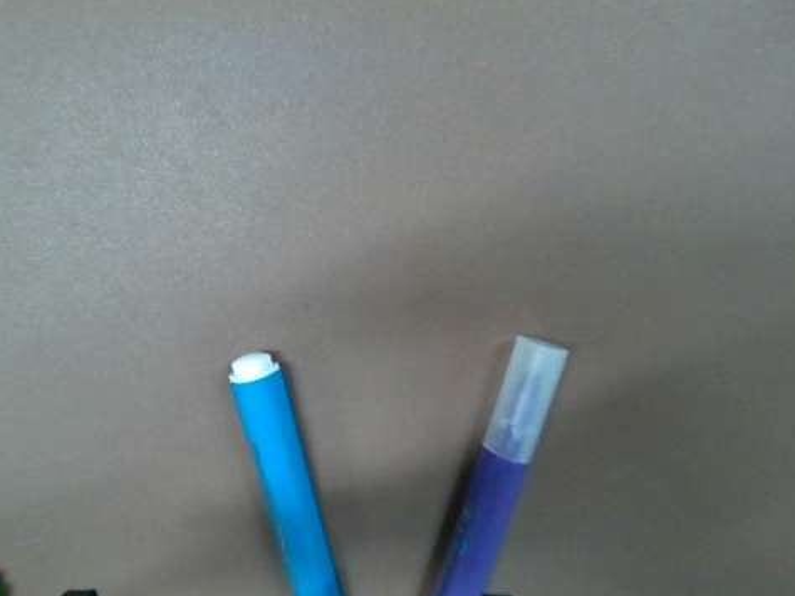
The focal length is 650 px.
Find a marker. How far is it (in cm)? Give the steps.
Location: (530, 380)
Edge pixels: (457, 524), (502, 539)
Apparent size = sqrt((502 - 457)**2 + (539 - 524)**2) = 47 px
Actual size ~ 1.4 cm
Distance from the camera = focal length * actual size / apparent size = 650 * 1.4 / 47 = 19.4 cm
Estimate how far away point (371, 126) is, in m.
0.185
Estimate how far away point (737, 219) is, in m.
0.187
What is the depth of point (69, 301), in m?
0.200
